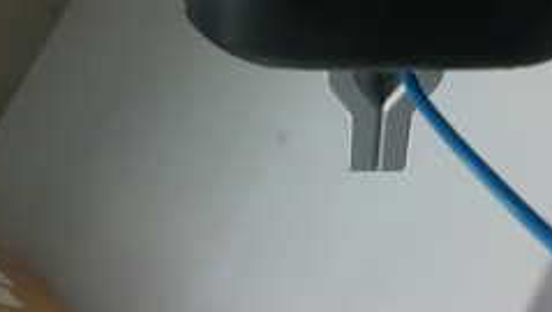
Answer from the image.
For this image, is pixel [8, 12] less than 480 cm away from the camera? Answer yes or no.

yes

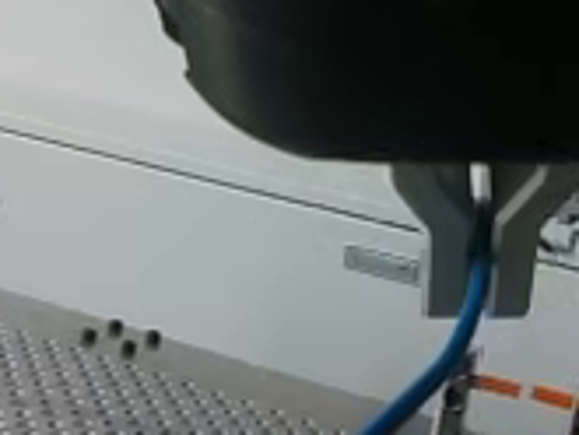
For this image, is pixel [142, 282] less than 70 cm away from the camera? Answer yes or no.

no

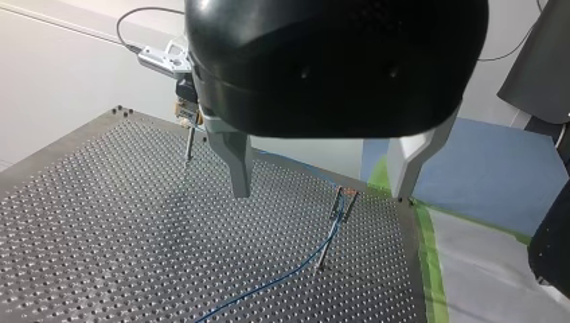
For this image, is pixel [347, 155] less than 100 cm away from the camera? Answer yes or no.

no

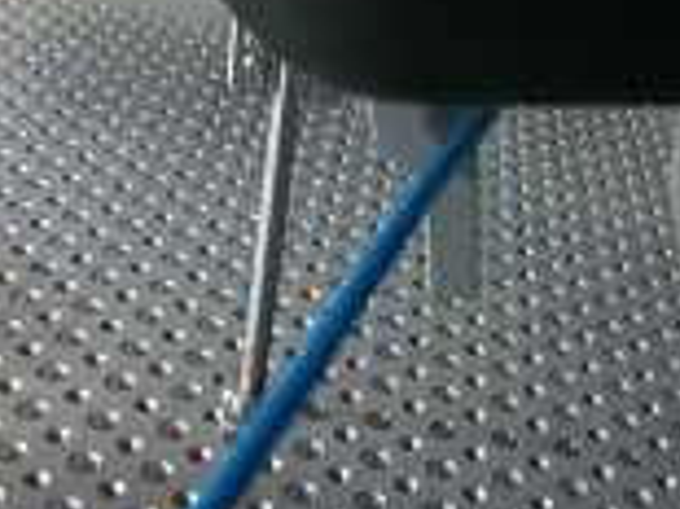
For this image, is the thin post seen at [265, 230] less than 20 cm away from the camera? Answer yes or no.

no

